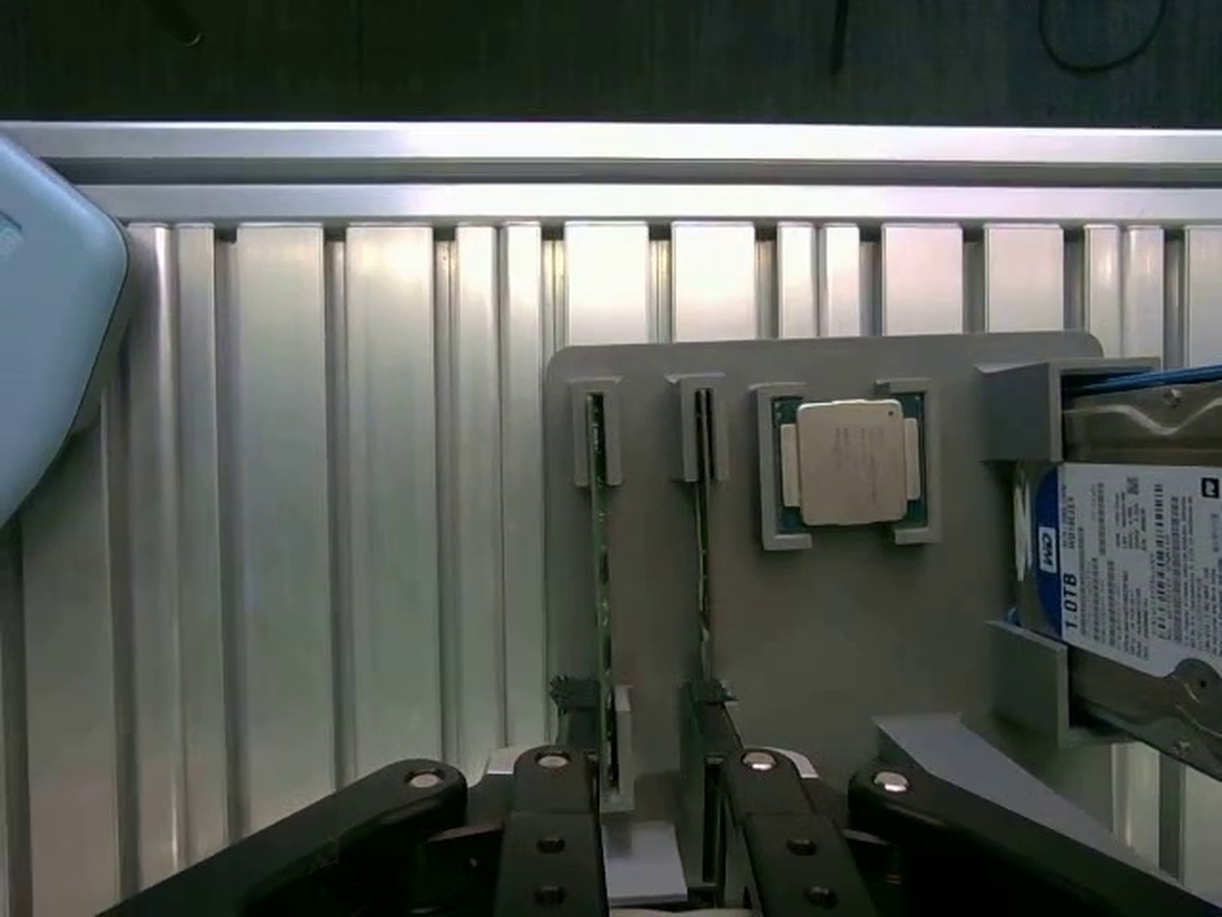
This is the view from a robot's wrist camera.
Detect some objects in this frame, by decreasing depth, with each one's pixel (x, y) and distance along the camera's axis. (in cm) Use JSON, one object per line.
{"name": "gray plastic holder", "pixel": [816, 644], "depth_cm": 27.5}
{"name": "gray plastic holder", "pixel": [930, 421], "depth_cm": 26.4}
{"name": "gray plastic holder", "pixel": [764, 394], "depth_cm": 26.3}
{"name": "CPU processor", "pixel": [850, 455], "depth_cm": 26.1}
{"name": "gray plastic holder", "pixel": [1028, 671], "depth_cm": 25.7}
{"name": "gray plastic holder", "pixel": [1024, 400], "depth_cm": 25.4}
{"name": "gray plastic holder", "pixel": [579, 390], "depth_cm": 25.1}
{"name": "gray plastic holder", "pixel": [686, 386], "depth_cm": 25.0}
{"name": "green RAM stick", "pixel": [703, 398], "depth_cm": 24.5}
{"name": "light blue plastic object", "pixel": [63, 262], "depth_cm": 23.6}

